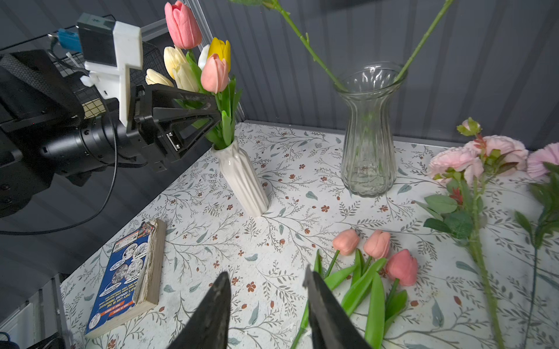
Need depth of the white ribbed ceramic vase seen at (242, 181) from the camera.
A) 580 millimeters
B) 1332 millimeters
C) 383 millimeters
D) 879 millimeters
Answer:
C
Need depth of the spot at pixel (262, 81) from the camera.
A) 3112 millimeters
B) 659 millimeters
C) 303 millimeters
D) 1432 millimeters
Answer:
B
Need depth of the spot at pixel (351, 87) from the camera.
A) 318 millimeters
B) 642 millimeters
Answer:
A
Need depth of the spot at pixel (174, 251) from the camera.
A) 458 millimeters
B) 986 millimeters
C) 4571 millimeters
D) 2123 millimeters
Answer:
A
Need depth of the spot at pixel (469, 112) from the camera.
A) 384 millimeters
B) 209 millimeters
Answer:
A
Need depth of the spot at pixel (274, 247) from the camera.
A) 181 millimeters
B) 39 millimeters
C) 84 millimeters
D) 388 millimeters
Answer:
D
